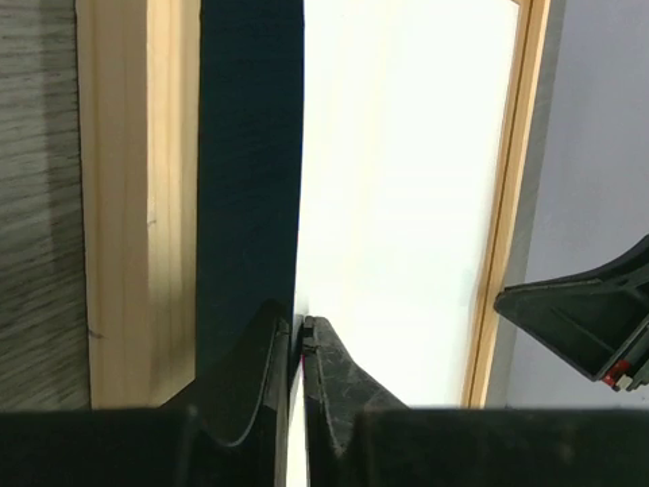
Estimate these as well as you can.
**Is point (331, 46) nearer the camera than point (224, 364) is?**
no

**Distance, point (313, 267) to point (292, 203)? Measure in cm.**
Somewhere around 6.2cm.

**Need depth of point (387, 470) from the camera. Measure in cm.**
About 3.8cm from the camera.

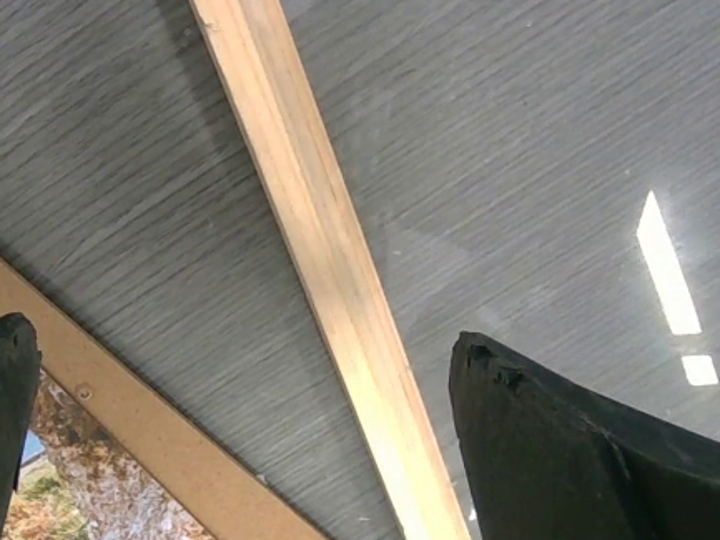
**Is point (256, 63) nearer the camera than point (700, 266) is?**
yes

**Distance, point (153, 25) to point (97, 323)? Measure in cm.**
Somewhere around 8.1cm.

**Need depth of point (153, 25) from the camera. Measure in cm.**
About 17.0cm from the camera.

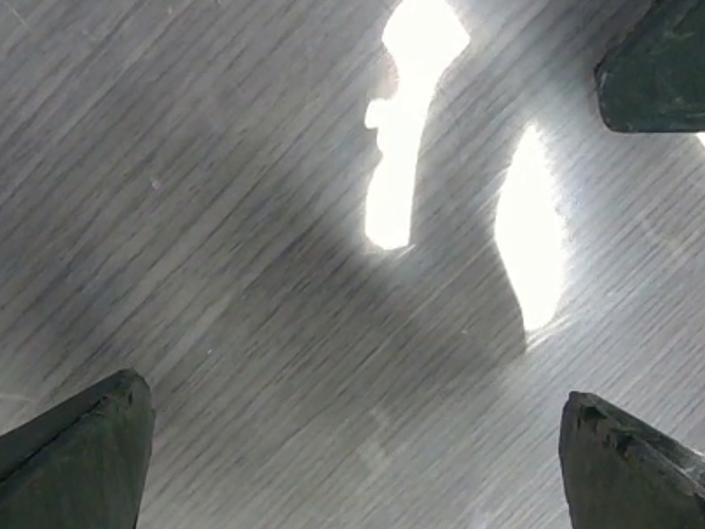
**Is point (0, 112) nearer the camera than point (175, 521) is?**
yes

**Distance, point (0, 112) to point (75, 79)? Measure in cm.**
Somewhere around 1.5cm.

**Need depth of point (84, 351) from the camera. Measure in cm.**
About 15.5cm from the camera.

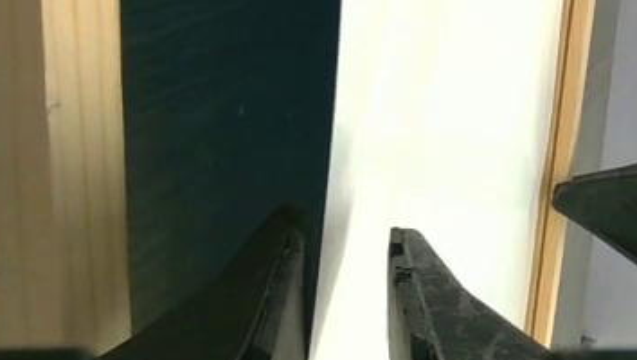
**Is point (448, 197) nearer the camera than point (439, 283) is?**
no

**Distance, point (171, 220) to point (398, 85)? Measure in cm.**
Somewhere around 11.2cm.

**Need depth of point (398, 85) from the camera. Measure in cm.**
About 25.5cm from the camera.

